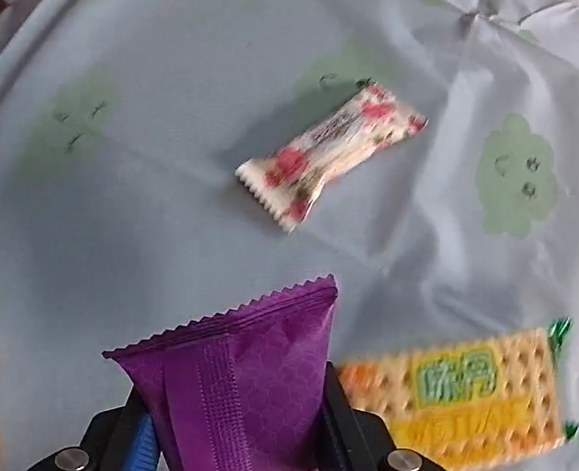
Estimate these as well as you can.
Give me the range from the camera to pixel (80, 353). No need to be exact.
17 centimetres

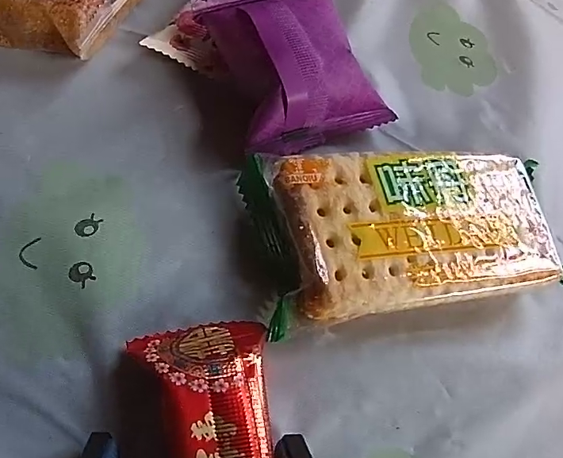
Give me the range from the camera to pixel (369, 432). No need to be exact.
12 centimetres

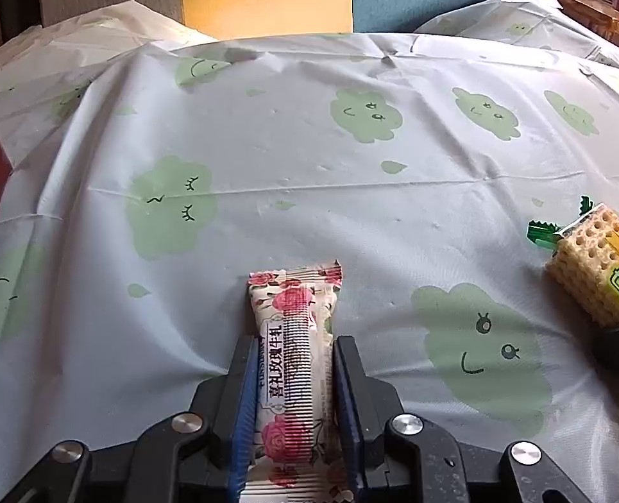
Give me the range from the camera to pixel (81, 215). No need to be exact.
16 centimetres

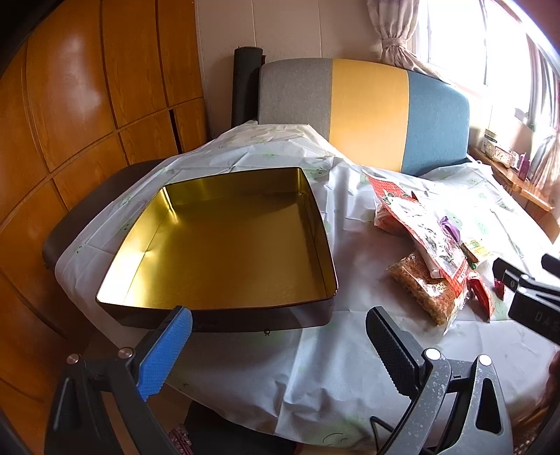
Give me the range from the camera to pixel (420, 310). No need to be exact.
21 centimetres

